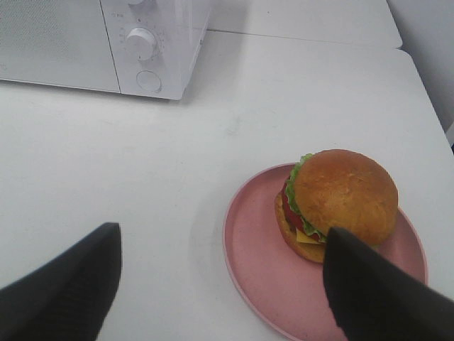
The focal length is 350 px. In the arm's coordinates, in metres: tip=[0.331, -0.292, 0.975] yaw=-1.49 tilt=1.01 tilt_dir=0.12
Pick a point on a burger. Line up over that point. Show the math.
Burger: pixel (343, 196)
Going straight down, the gripper lands: below the image
Offset right in the image: about 0.097 m
Offset up in the image: about 0.113 m
Image right, in the arm's axes = (cos(yaw), sin(yaw)) = (cos(-1.49), sin(-1.49)) = (0.081, -0.997)
Image up, in the arm's axes = (-sin(yaw), cos(yaw)) = (0.997, 0.081)
Move = offset right * image right + offset up * image up = 0.097 * (0.081, -0.997) + 0.113 * (0.997, 0.081) = (0.121, -0.088) m
Target = tip + move = (0.331, -0.292) + (0.121, -0.088) = (0.452, -0.380) m
Length of the move = sqrt(0.121^2 + (-0.088)^2) = 0.150 m
Lined up to begin with (within 0.02 m)? 0.150 >= 0.02, so no
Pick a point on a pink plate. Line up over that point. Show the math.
Pink plate: pixel (262, 278)
Going straight down, the gripper lands: below the image
Offset right in the image: about 0.027 m
Offset up in the image: about 0.068 m
Image right, in the arm's axes = (cos(yaw), sin(yaw)) = (cos(-1.49), sin(-1.49)) = (0.081, -0.997)
Image up, in the arm's axes = (-sin(yaw), cos(yaw)) = (0.997, 0.081)
Move = offset right * image right + offset up * image up = 0.027 * (0.081, -0.997) + 0.068 * (0.997, 0.081) = (0.070, -0.021) m
Target = tip + move = (0.331, -0.292) + (0.070, -0.021) = (0.401, -0.313) m
Length of the move = sqrt(0.070^2 + (-0.021)^2) = 0.073 m
Lined up to begin with (within 0.02 m)? 0.073 >= 0.02, so no
